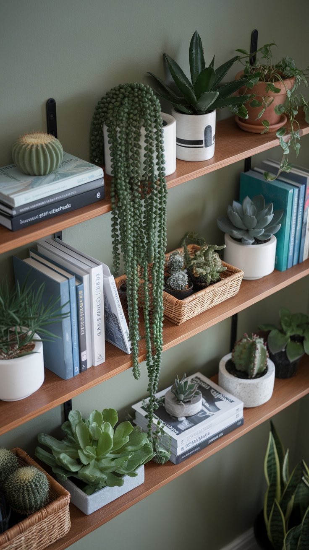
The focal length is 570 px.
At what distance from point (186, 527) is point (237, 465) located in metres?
0.30

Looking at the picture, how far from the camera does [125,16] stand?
126 cm

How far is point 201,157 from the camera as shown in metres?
1.32

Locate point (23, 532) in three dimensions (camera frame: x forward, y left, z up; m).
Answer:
(1.24, 0.28, -0.56)

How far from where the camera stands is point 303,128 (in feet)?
4.90

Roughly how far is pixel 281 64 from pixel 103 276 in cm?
72

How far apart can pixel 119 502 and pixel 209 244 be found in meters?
0.77

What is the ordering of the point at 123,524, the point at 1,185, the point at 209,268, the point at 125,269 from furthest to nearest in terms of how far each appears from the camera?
the point at 123,524 → the point at 209,268 → the point at 125,269 → the point at 1,185

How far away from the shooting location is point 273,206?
165 centimetres

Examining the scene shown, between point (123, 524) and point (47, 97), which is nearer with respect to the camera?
point (47, 97)

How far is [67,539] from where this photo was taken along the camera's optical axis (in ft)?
4.50

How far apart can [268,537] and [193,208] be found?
132 cm

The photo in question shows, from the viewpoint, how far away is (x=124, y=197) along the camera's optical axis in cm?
114

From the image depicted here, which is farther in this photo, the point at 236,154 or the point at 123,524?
the point at 123,524

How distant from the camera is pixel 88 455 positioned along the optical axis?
1.38 metres

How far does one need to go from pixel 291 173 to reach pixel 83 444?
959 mm

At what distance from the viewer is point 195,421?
165 centimetres

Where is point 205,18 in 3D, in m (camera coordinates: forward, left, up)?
(1.42, -0.13, 0.64)

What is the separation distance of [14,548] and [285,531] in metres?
1.07

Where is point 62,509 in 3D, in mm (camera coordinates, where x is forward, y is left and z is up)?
(1308, 211, -540)

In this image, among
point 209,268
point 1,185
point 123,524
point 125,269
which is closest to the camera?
point 1,185

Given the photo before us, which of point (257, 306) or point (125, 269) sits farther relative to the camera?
point (257, 306)

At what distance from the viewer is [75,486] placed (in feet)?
4.67
